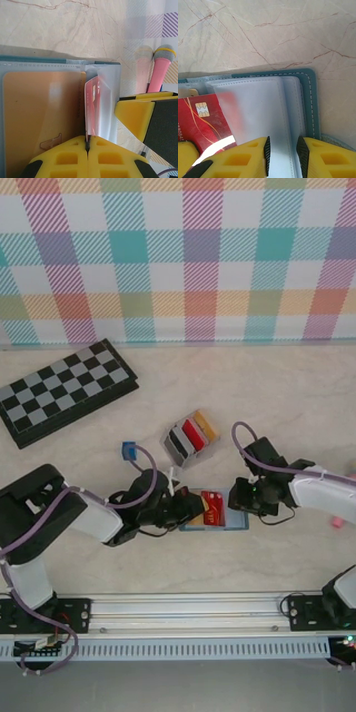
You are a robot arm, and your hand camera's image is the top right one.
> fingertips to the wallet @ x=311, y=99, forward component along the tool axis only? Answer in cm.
Around 0.7 cm.
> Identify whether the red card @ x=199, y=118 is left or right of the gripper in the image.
Left.
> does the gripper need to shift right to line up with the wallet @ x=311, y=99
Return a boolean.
True
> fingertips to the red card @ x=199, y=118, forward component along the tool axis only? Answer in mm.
Around 18 mm.
